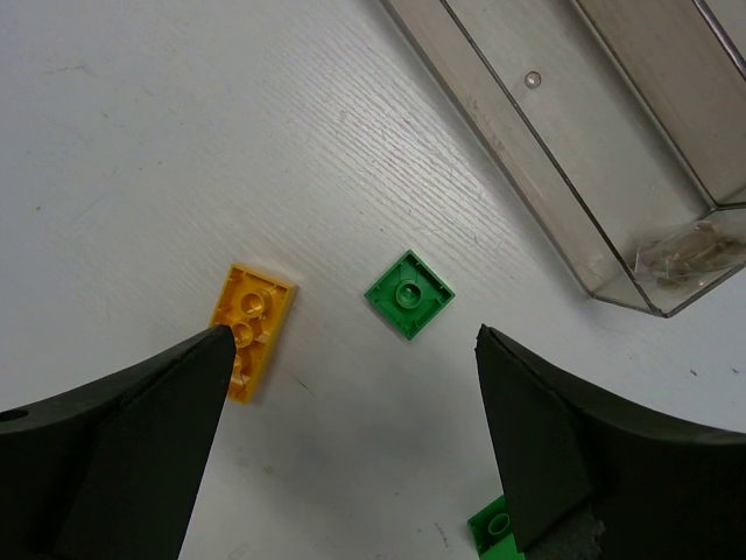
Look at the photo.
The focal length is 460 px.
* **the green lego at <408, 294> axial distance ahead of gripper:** 2 inches.
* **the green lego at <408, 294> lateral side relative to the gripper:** Right.
